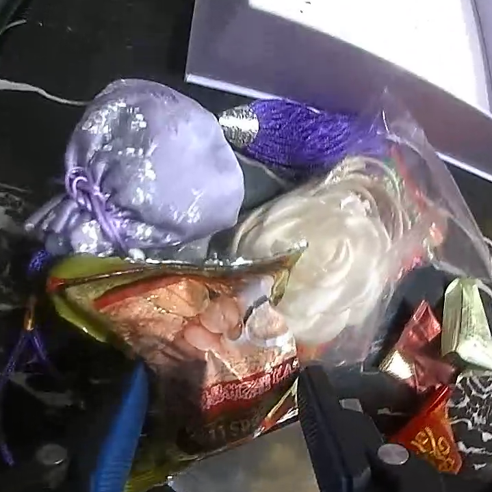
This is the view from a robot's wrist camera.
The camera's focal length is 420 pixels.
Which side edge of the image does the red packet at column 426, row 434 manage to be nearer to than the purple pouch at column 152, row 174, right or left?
right

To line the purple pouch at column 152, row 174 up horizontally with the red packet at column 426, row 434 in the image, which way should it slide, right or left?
right

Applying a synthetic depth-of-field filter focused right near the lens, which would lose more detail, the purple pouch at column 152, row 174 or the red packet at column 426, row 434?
the red packet

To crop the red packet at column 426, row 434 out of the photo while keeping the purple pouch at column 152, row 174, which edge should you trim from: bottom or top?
bottom

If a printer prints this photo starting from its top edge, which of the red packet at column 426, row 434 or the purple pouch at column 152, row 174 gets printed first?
the purple pouch

